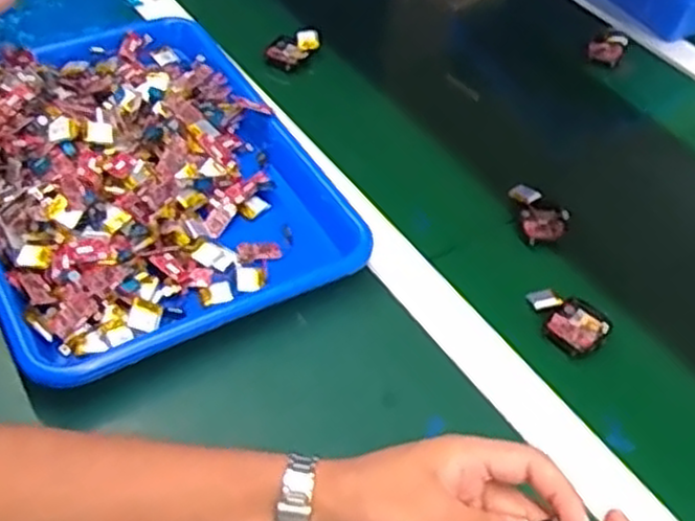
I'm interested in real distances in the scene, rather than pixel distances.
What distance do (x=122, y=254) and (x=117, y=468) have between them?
0.18 meters

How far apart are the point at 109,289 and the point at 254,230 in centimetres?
12.2

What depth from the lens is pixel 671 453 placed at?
0.51 metres

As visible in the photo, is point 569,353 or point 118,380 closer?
point 118,380

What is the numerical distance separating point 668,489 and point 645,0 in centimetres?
49.1

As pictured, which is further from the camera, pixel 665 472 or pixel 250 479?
pixel 665 472

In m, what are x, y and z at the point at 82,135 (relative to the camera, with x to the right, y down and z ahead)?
(-0.193, -0.091, 0.566)

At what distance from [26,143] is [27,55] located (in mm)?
98

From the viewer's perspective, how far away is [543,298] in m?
0.56

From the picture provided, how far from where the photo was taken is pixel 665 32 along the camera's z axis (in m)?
0.82

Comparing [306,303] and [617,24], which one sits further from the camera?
[617,24]

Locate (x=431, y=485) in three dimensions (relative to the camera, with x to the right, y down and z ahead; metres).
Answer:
(0.041, 0.110, 0.386)

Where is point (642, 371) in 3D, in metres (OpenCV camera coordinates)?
(0.196, 0.074, 0.536)

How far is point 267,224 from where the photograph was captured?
577 mm

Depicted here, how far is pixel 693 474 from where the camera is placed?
50.9cm

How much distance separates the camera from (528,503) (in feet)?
1.34

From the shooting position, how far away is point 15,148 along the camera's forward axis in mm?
555

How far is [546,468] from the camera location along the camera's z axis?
396 millimetres

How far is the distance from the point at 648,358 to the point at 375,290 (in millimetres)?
190

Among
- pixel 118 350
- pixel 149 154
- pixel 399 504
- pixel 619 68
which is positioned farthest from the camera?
pixel 619 68

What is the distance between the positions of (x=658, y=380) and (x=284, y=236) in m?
0.27

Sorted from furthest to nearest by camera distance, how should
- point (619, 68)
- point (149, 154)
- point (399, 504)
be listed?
point (619, 68), point (149, 154), point (399, 504)

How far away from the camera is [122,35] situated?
0.68m
